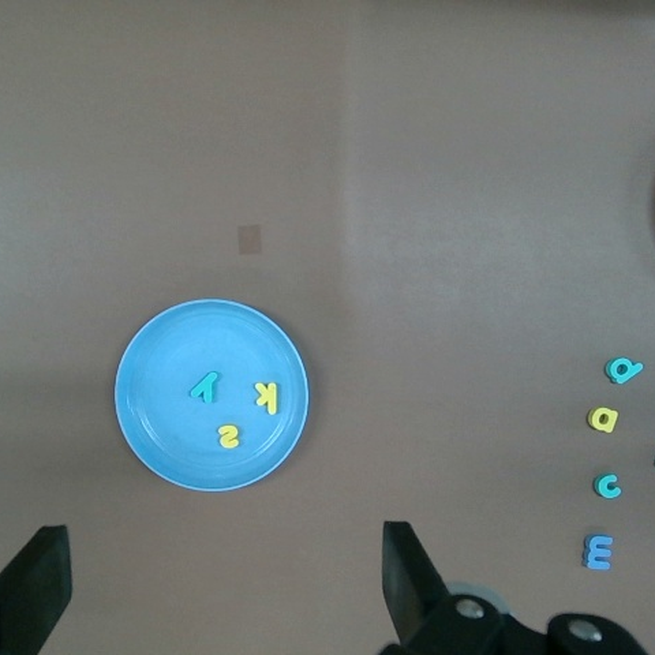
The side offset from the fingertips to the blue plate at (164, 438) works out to 94 millimeters to the left.
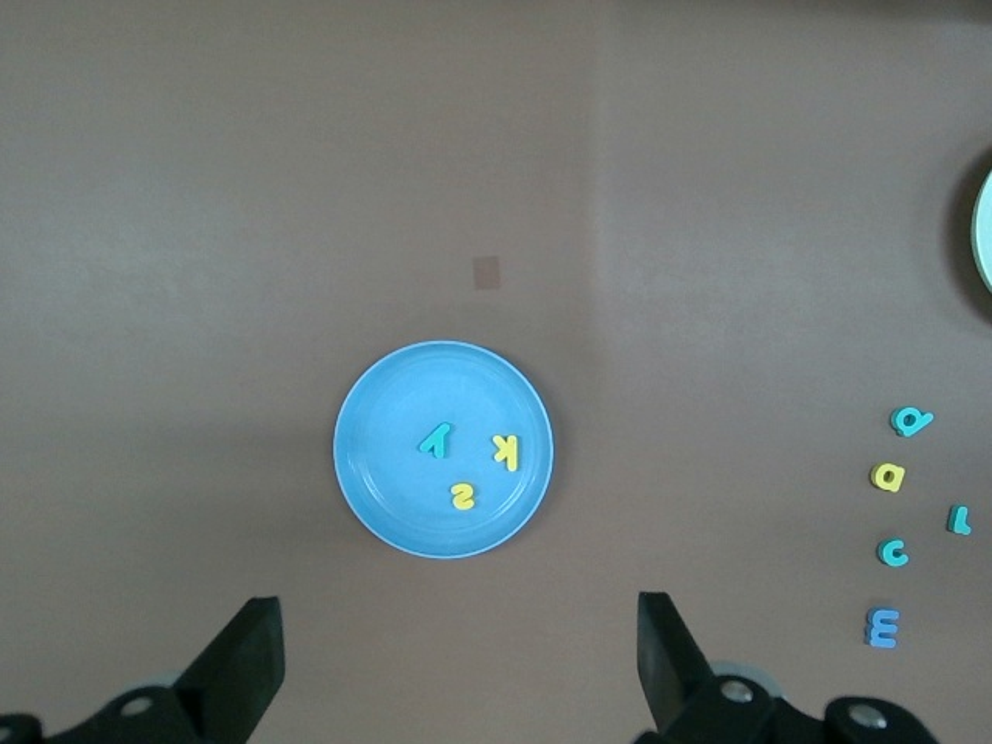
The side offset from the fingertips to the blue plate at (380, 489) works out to 103 millimeters to the left.
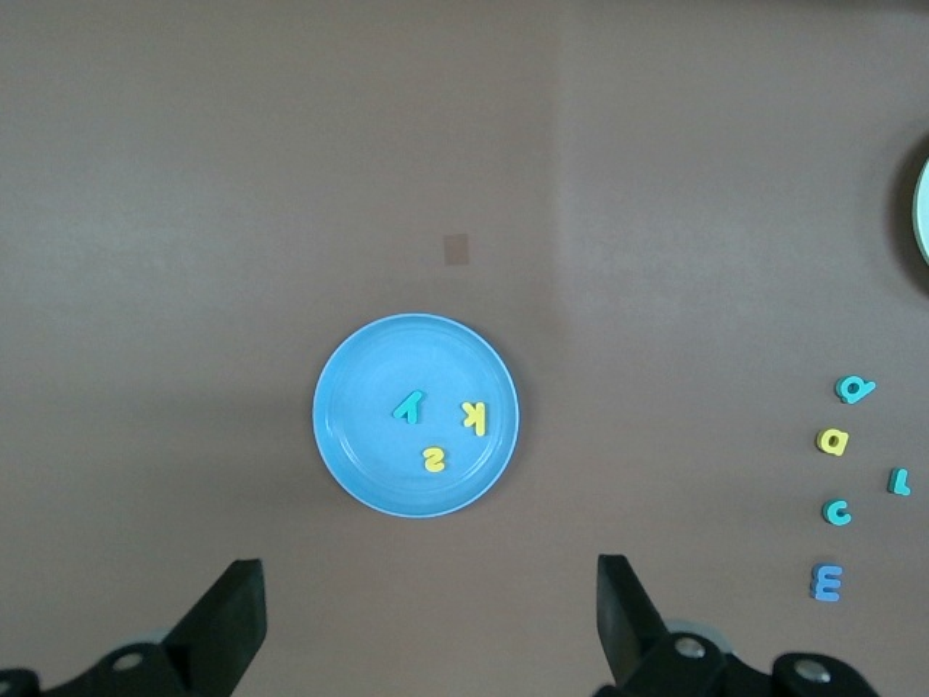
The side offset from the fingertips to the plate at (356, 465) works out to 102 millimeters to the left.
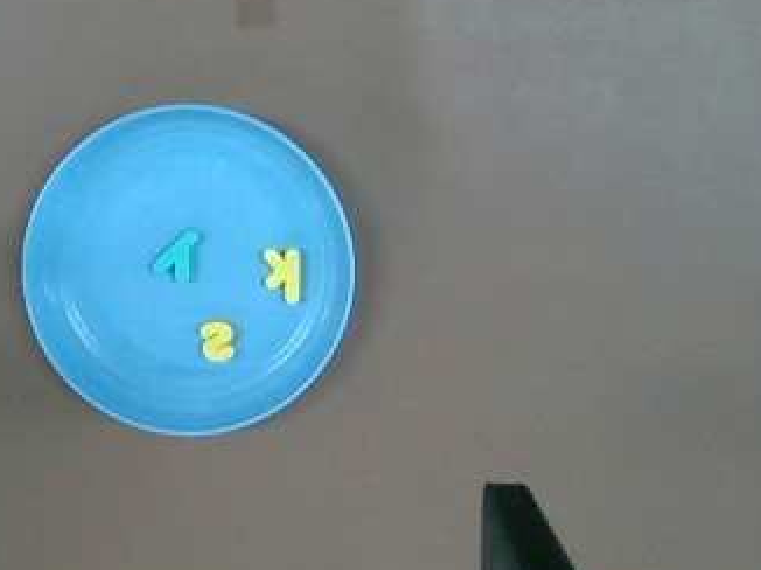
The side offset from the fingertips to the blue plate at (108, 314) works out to 94 millimeters to the left.
